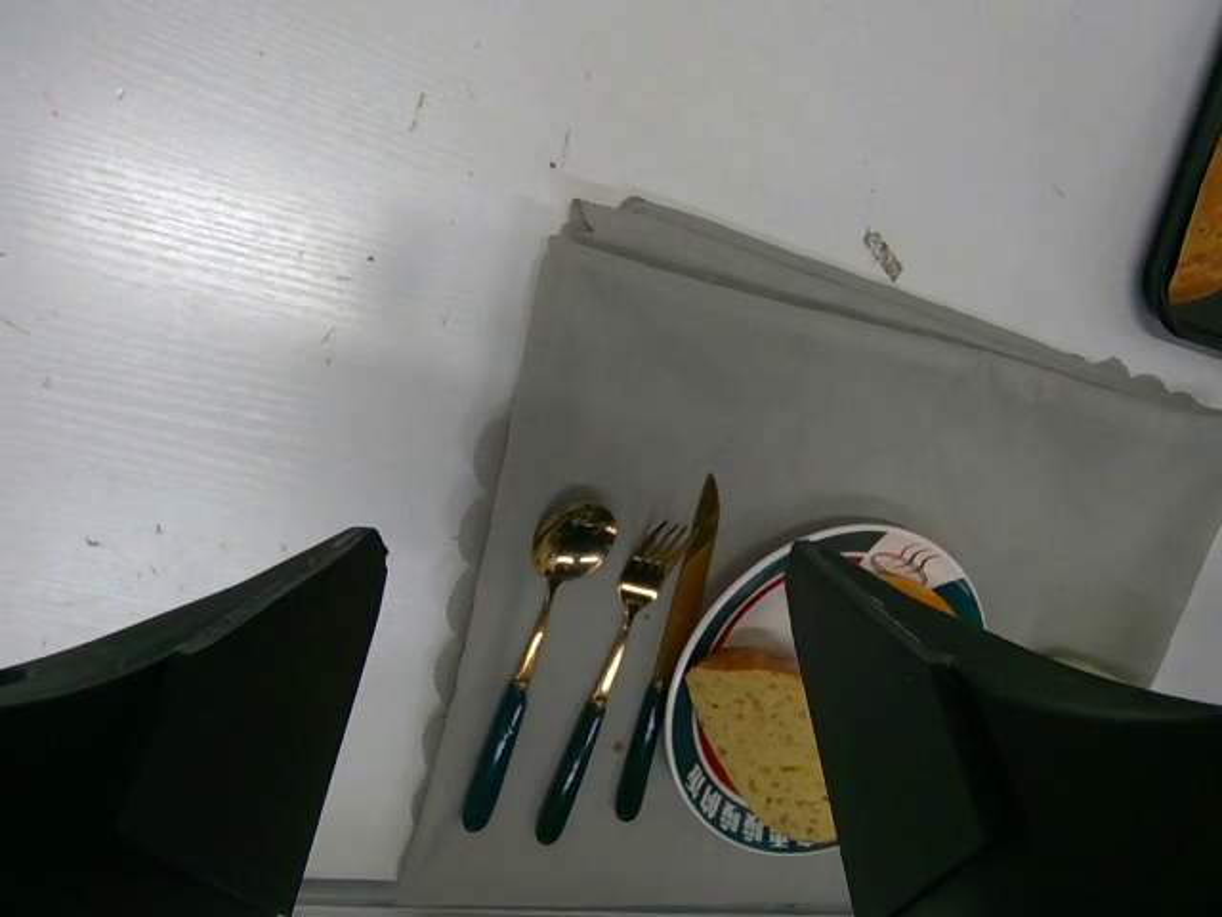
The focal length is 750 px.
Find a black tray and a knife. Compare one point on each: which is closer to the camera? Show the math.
Black tray: at (1194, 319), depth ≈ 43.5 cm
Knife: at (690, 593), depth ≈ 39.5 cm
Compare the depths: 39.5 < 43.5
Closer: knife
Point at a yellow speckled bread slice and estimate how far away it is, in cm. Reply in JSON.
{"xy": [749, 698], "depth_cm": 36.4}
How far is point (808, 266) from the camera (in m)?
0.375
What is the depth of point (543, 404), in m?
0.340
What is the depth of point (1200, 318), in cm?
43.6
